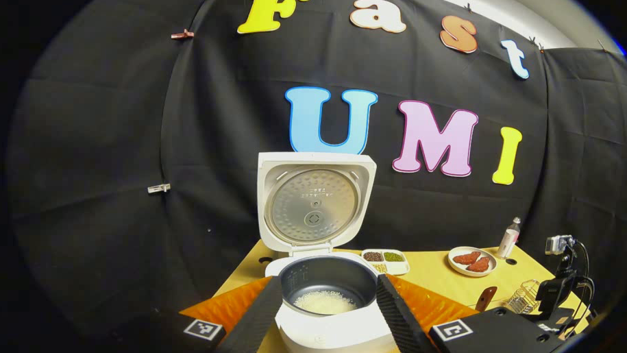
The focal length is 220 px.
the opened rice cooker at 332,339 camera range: 0.214 m
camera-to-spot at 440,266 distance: 0.625 m
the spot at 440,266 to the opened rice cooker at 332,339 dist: 0.604 m
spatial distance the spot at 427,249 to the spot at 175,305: 1.236 m
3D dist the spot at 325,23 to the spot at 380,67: 0.302 m
